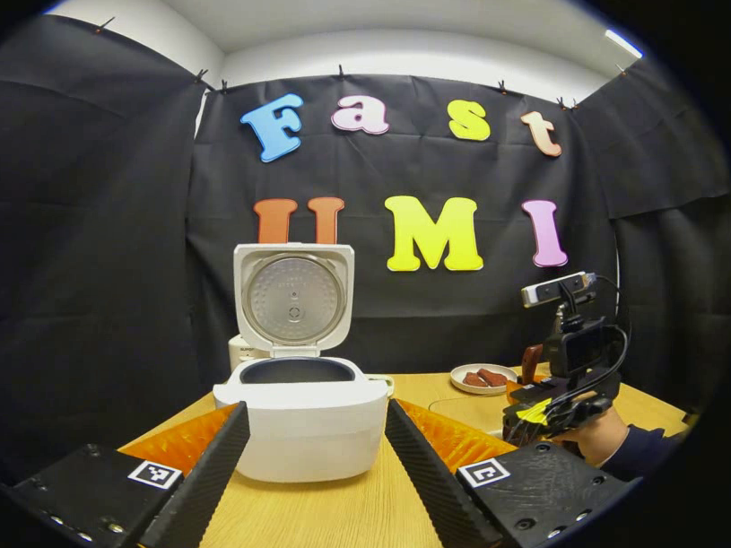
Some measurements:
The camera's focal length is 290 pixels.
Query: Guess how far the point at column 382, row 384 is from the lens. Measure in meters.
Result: Approximately 0.322 meters.
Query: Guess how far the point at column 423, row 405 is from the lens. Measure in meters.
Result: Approximately 0.568 meters.
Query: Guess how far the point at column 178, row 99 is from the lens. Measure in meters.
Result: Approximately 0.718 meters.
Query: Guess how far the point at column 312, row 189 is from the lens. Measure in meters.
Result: Approximately 0.911 meters.
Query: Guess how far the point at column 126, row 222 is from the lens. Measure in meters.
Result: Approximately 0.604 meters.
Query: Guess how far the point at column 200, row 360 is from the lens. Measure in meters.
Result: Approximately 0.853 meters.
